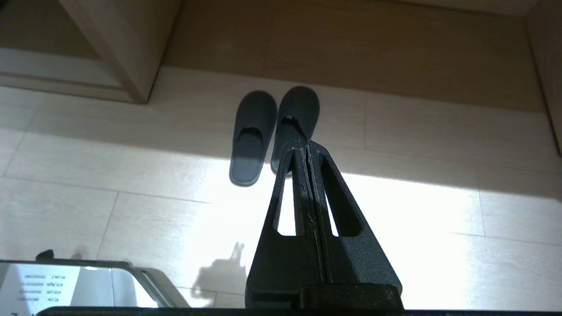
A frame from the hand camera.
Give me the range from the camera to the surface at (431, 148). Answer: It's roughly 30.5 inches from the lens.
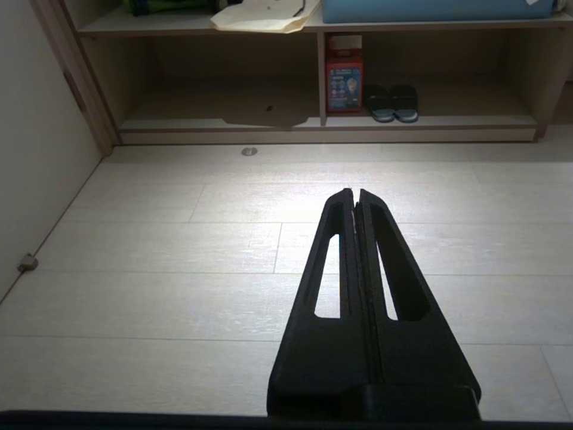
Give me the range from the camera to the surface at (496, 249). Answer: It's roughly 39.9 inches from the lens.
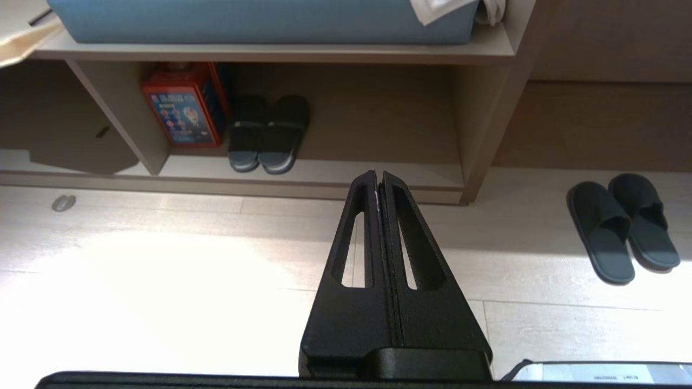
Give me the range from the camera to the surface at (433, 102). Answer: It's roughly 40.5 inches from the lens.
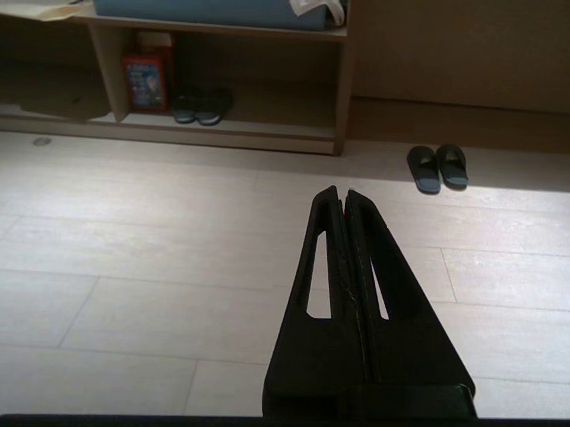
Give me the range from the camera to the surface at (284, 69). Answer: It's roughly 67.7 inches from the lens.
